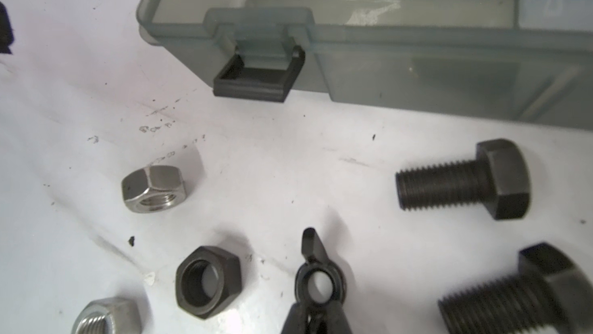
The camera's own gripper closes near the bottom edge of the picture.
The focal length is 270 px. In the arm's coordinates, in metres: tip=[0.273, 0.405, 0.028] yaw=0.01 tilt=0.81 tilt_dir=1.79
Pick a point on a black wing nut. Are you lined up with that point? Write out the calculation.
Black wing nut: pixel (319, 289)
Spot straight below the gripper: (318, 308)
Error right in the image ≈ 0.001 m
Error up in the image ≈ 0.007 m
Image right, in the arm's axes = (cos(yaw), sin(yaw)) = (cos(0.01), sin(0.01)) = (1.000, 0.010)
Image up, in the arm's axes = (-sin(yaw), cos(yaw)) = (-0.010, 1.000)
Move = error right × image right + error up × image up = 0.001 × (1.000, 0.010) + 0.007 × (-0.010, 1.000) = (0.001, 0.007) m
Goal = tip + move = (0.273, 0.405) + (0.001, 0.007) = (0.274, 0.412) m
Distance to move = √(0.001² + 0.007²) = 0.007 m
Lined up (within 0.02 m)? 0.007 < 0.02, so yes
